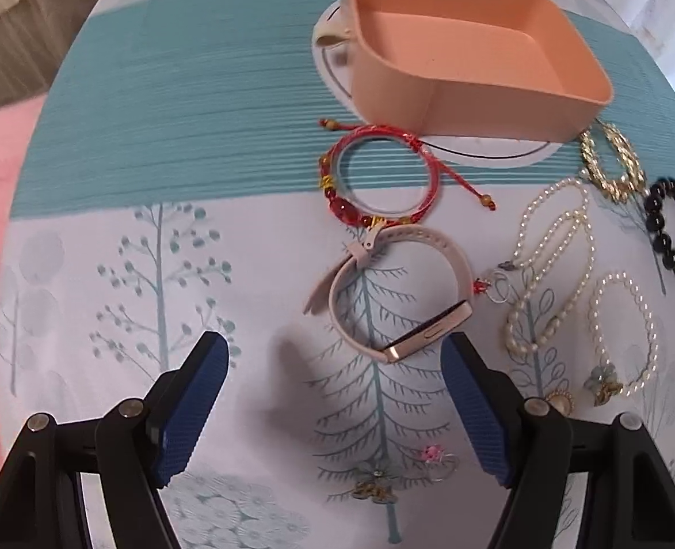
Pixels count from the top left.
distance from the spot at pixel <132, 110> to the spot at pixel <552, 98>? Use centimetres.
About 26.3 centimetres.

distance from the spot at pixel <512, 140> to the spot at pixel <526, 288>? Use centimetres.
About 9.7 centimetres.

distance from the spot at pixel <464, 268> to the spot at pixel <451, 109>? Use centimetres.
About 8.4 centimetres.

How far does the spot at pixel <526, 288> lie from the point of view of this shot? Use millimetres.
About 166 millimetres.

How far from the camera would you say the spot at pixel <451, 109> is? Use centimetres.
About 16.6 centimetres.

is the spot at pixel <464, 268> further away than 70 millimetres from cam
Yes.

